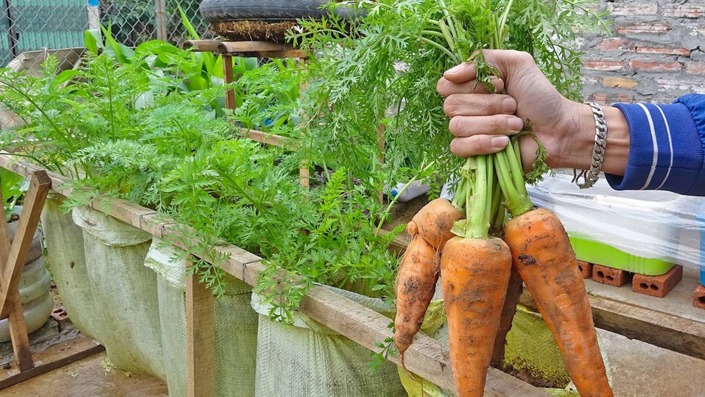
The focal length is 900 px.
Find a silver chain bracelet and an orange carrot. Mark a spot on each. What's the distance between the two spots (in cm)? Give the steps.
Silver chain bracelet: pixel (596, 150), depth ≈ 84.2 cm
Orange carrot: pixel (421, 268), depth ≈ 84.0 cm
Offset in the image plane ≈ 19.6 cm
Depth offset = 84.2 − 84.0 = 0.2 cm
Total distance = √(offset in the image plane² + depth offset²) = √(19.6² + 0.2²) = 19.6 cm
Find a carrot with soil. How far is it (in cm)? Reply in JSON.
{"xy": [474, 280], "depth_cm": 78.3}
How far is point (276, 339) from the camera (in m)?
0.999
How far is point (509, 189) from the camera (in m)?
0.793
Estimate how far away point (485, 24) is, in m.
0.804
